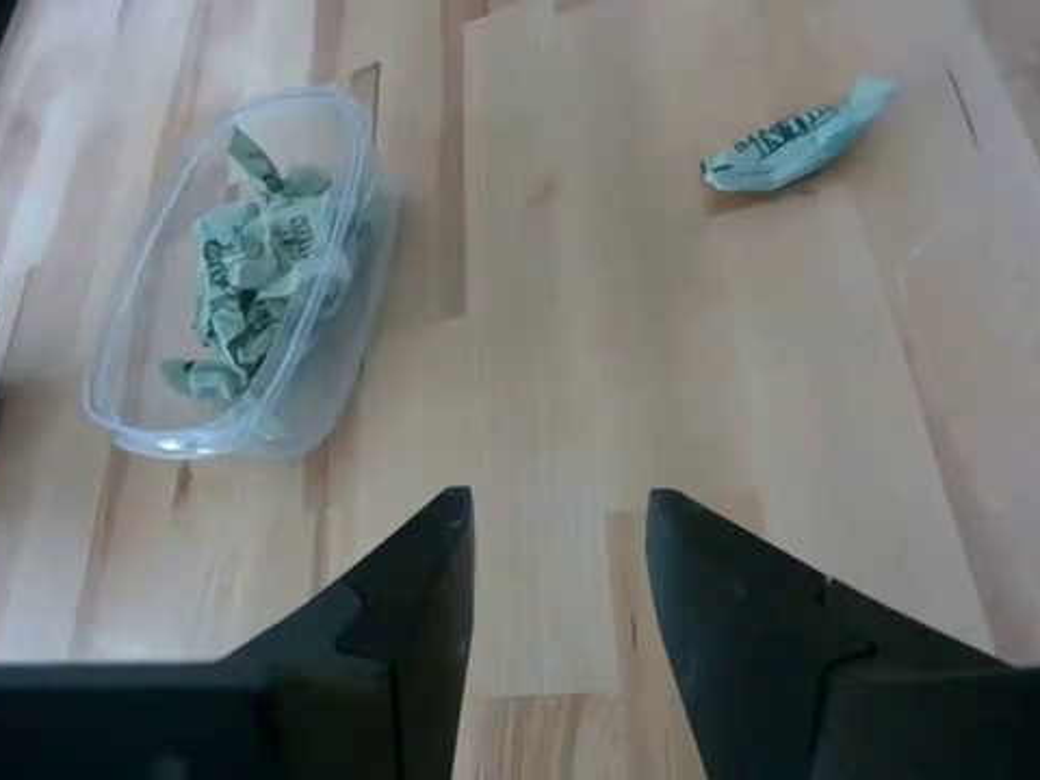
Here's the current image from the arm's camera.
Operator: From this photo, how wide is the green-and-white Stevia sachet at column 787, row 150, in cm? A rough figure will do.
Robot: 2 cm
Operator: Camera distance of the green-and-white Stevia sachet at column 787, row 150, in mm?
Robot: 219 mm
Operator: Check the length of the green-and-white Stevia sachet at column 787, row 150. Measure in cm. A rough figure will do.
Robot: 6 cm
